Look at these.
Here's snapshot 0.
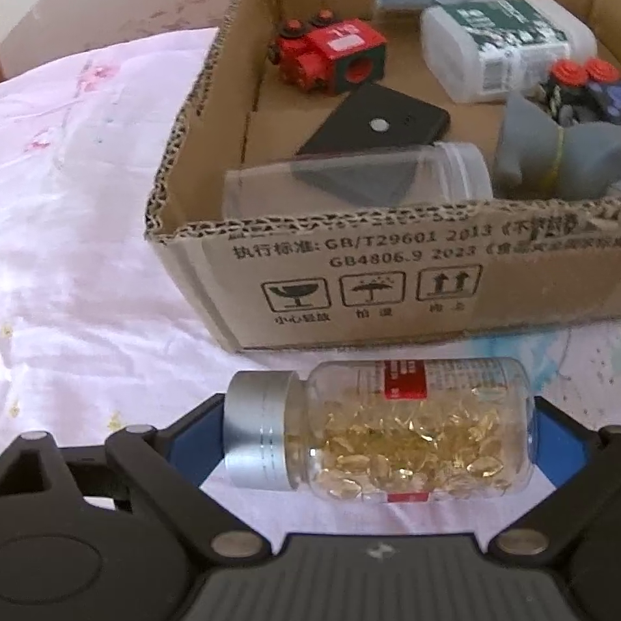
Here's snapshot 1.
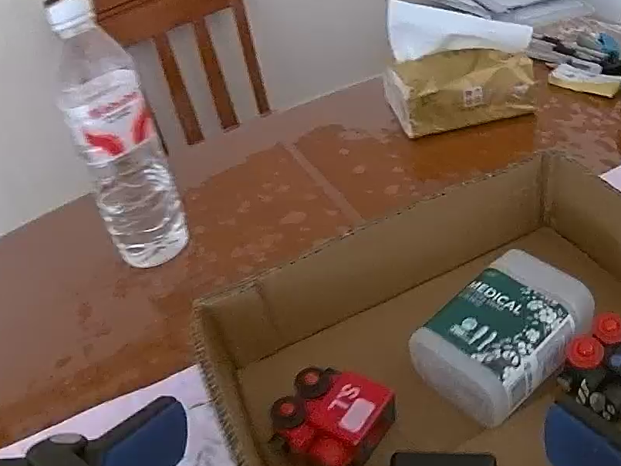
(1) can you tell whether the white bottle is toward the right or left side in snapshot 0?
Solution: Right
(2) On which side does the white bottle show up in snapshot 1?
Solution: Left
